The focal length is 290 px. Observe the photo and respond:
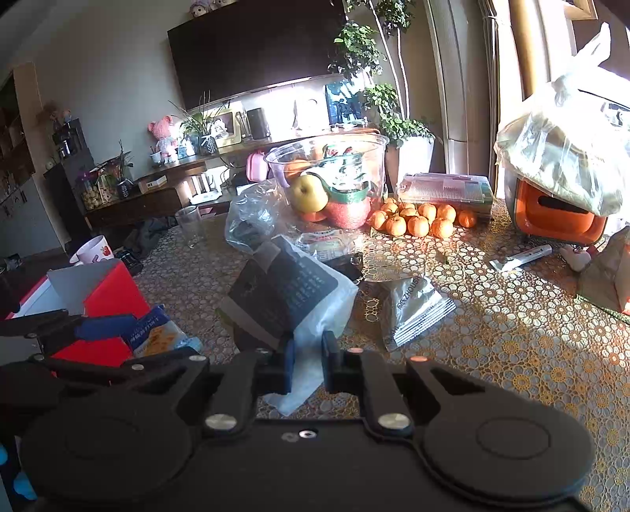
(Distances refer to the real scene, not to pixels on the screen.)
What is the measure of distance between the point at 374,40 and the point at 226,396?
177.7 cm

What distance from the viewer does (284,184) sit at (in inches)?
21.86

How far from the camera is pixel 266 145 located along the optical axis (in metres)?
1.618

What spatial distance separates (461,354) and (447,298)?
8.9 cm

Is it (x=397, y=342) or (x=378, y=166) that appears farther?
(x=378, y=166)

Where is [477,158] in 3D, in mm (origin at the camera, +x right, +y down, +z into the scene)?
(902, -594, 1307)

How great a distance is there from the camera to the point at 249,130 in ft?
5.889

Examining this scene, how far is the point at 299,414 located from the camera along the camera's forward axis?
248 millimetres

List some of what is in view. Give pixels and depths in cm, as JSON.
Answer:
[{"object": "grey-and-white pouch", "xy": [291, 295], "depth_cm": 14.8}]

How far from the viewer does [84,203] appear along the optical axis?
6.656 ft

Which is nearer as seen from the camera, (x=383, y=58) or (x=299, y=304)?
(x=299, y=304)

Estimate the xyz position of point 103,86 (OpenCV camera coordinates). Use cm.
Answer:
(-174.8, -155.7, 165.2)

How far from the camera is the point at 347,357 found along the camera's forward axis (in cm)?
9.8

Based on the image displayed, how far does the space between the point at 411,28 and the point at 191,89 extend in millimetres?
1461

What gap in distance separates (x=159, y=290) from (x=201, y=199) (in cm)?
164.6

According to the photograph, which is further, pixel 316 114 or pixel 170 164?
pixel 170 164

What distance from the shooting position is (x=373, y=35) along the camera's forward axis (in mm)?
1208

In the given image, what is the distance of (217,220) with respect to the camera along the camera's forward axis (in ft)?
2.254
